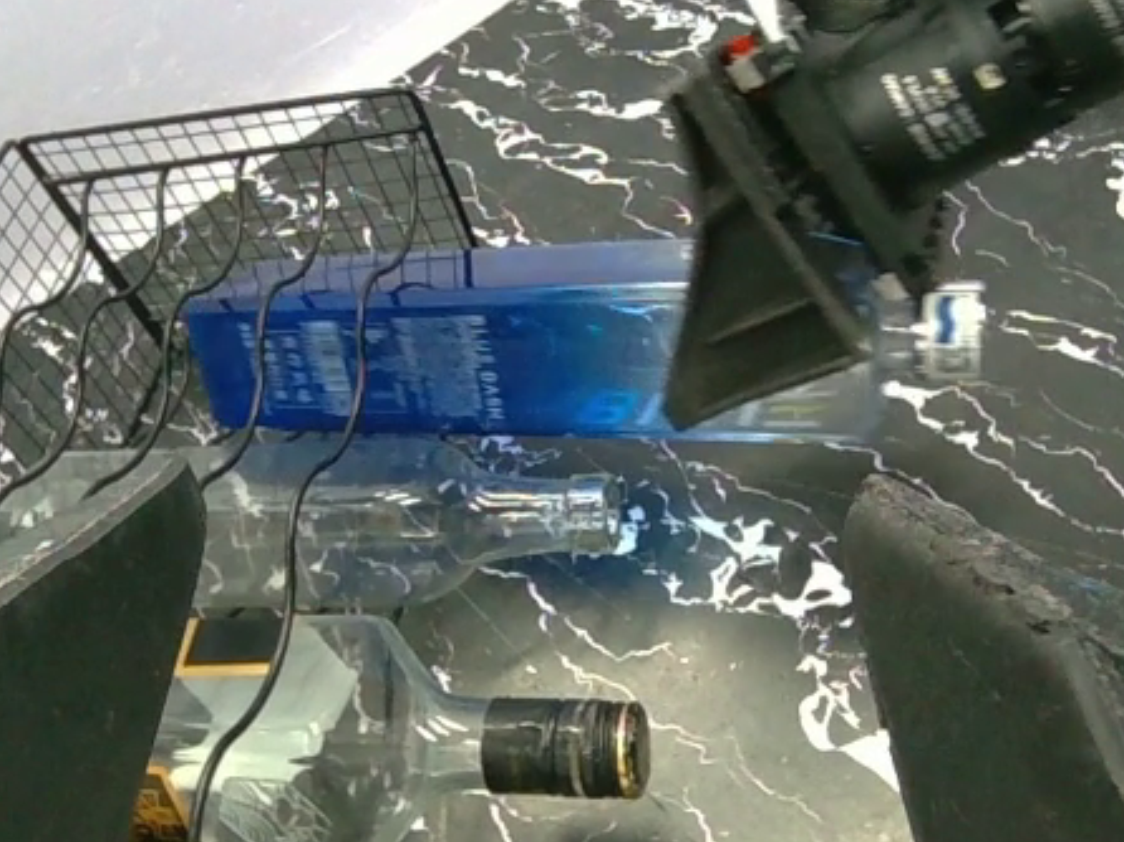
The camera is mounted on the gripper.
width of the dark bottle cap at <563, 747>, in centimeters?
Probably around 2.8 cm.
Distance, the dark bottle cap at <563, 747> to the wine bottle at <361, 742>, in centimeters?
approx 6.6 cm
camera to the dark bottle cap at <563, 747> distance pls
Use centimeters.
The depth is 32.6 cm.
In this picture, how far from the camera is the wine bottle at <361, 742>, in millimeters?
It's 345 mm away.
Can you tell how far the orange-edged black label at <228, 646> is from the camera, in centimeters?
Approximately 36.5 cm.
